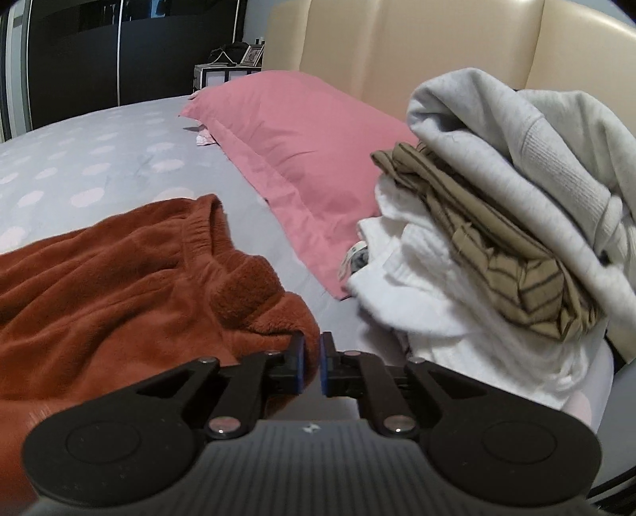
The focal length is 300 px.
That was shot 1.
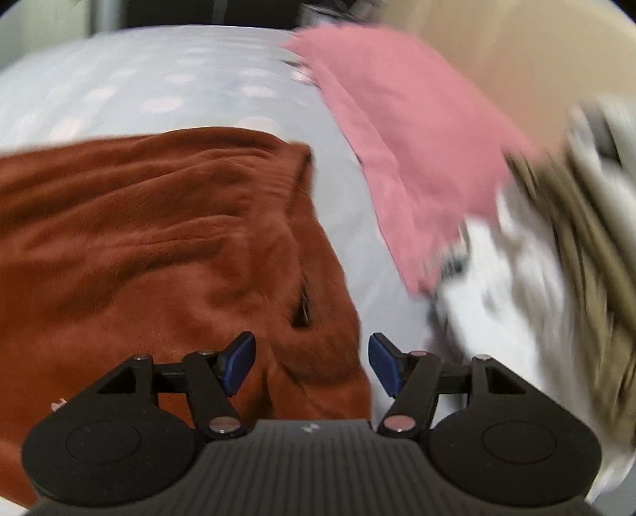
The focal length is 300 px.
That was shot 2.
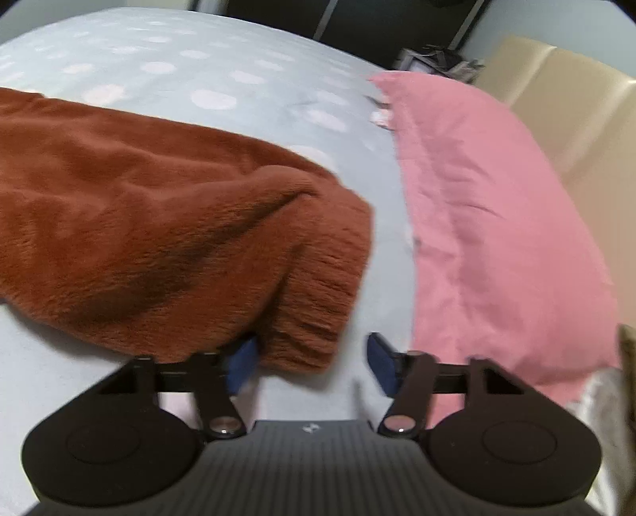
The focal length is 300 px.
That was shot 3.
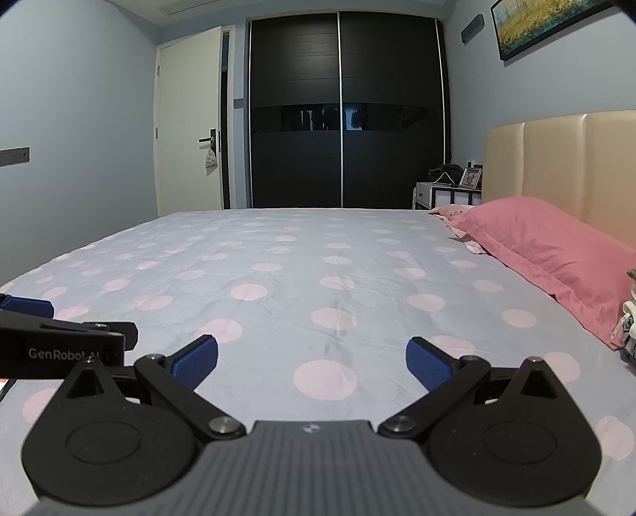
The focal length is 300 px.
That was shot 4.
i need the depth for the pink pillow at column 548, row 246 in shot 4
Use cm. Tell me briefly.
The depth is 56.6 cm.
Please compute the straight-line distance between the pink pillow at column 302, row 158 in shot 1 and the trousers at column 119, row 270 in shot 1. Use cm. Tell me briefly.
That's roughly 31.3 cm.
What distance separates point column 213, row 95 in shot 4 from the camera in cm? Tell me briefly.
The depth is 211.8 cm.
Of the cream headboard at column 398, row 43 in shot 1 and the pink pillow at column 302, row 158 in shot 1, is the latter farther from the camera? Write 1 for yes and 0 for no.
0
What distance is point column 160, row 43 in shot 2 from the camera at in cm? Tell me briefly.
Somewhere near 65.1 cm.
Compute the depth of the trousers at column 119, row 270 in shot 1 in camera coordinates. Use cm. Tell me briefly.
Roughly 25.6 cm from the viewpoint.
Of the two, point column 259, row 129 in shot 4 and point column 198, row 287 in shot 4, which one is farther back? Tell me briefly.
point column 259, row 129 in shot 4
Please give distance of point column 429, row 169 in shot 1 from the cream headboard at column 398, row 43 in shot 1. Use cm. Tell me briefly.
Straight line: 67.0 cm.
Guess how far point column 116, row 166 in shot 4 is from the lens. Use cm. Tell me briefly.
191.8 cm, roughly.
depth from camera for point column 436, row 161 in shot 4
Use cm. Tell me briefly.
Close to 226.5 cm.
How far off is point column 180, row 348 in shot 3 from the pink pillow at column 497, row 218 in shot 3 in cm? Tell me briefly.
I'd say 32.2 cm.
